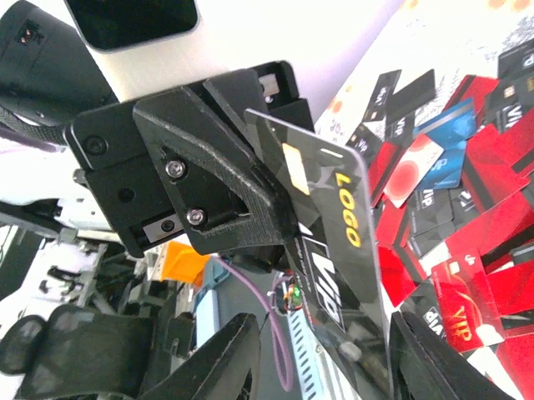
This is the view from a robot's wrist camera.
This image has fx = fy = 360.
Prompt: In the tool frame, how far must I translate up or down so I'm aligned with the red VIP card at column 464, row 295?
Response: 144mm down

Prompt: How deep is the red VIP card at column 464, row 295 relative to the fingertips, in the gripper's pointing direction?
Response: Roughly 190mm

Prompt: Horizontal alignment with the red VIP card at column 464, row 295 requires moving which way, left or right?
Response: Right

